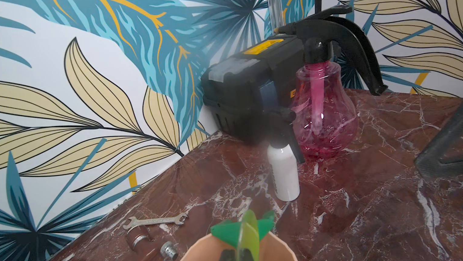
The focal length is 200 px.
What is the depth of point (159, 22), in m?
0.518
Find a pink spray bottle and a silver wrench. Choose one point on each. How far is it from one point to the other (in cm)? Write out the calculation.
Pink spray bottle: pixel (325, 123), depth ~ 41.7 cm
Silver wrench: pixel (177, 220), depth ~ 41.8 cm
Gap across the image ~ 35.3 cm
Depth gap = 41.8 - 41.7 = 0.1 cm
Straight-line distance = sqrt(gap across the image**2 + depth gap**2) = sqrt(35.3**2 + 0.1**2) = 35.3 cm
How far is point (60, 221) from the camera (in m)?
0.460
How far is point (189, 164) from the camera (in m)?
0.563
